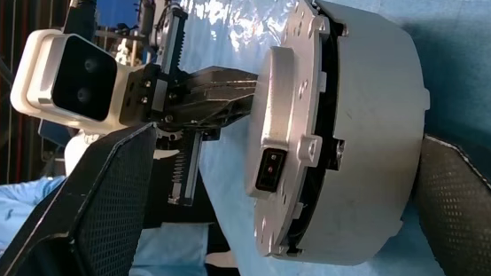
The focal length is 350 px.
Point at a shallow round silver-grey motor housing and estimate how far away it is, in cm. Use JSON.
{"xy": [341, 103], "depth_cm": 8.3}
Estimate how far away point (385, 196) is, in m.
0.09
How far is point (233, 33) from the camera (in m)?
0.33
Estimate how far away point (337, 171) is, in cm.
8.3
